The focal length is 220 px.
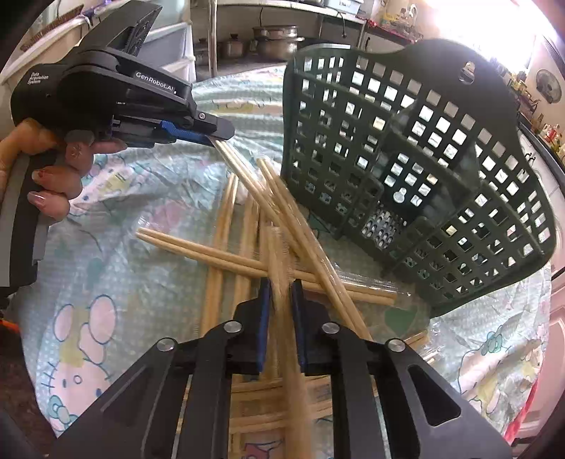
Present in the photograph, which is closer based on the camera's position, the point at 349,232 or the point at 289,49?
the point at 349,232

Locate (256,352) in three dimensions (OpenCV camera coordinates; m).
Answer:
(-0.008, 0.040, 0.065)

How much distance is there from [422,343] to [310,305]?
0.360ft

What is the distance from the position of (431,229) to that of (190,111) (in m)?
0.177

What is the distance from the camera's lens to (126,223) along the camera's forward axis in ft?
0.507

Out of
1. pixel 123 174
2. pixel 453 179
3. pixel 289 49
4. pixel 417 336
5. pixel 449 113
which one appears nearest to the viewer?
pixel 453 179

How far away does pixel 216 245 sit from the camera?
150 millimetres

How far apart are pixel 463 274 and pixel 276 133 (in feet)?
0.749

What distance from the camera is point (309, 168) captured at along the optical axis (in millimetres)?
146

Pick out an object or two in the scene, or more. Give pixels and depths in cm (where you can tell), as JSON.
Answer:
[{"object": "green basket", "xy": [406, 170]}, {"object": "cartoon tablecloth", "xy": [148, 282], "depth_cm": 13.1}]

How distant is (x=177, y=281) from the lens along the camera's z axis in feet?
0.441

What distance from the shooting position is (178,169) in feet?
0.625

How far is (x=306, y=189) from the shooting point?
16.1cm

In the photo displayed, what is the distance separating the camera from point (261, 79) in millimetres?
332

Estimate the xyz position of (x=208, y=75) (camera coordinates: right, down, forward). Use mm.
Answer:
(-297, -639, 679)

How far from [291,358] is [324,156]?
0.389 ft

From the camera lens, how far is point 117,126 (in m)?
0.119
